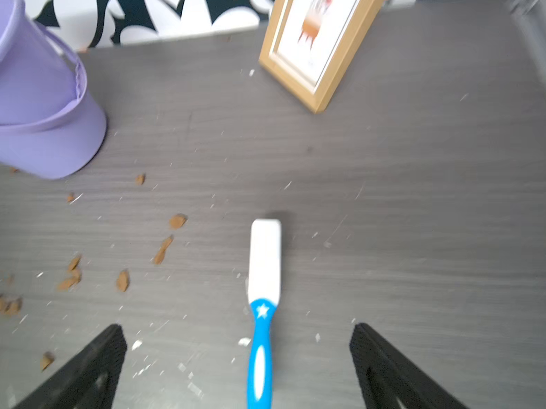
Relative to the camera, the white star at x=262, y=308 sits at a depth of 23 centimeters.
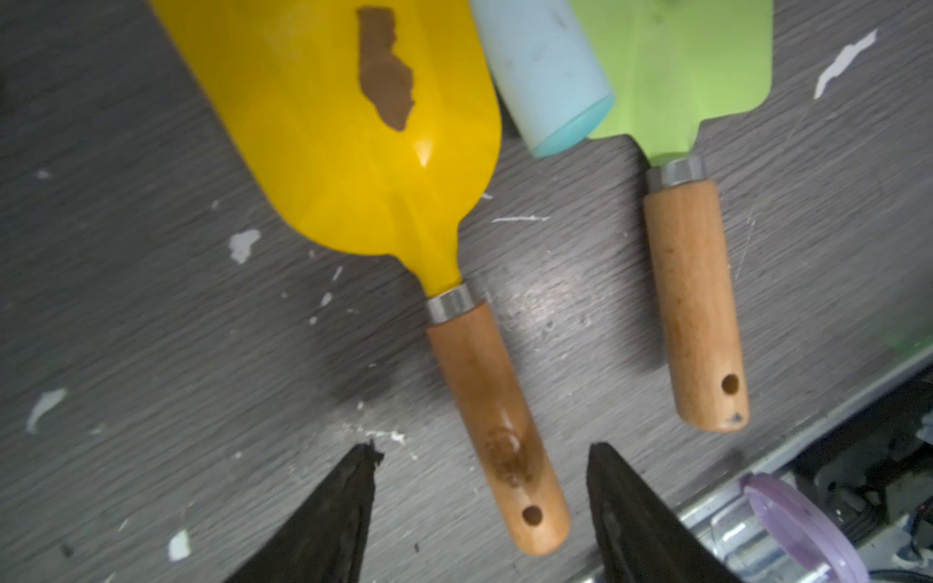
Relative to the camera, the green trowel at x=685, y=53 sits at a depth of 11 centimeters.
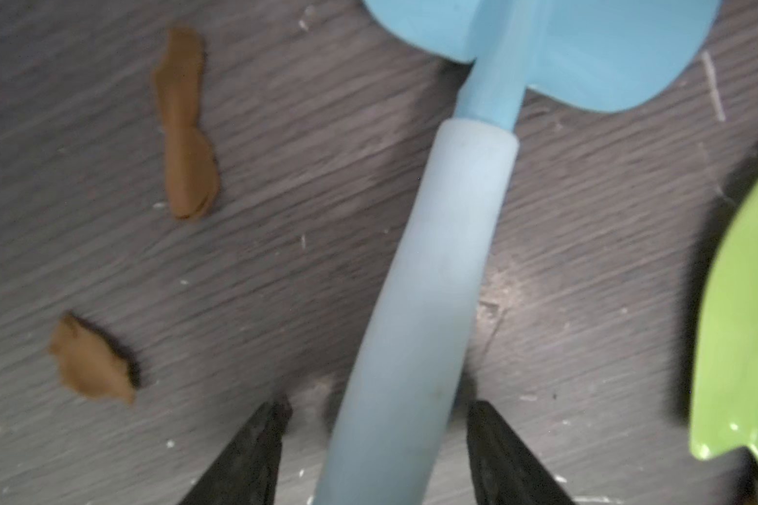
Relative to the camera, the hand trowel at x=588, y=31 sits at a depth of 7 centimeters.
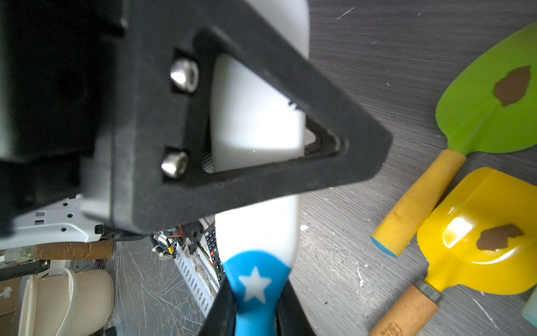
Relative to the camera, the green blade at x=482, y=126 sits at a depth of 16 centimeters.
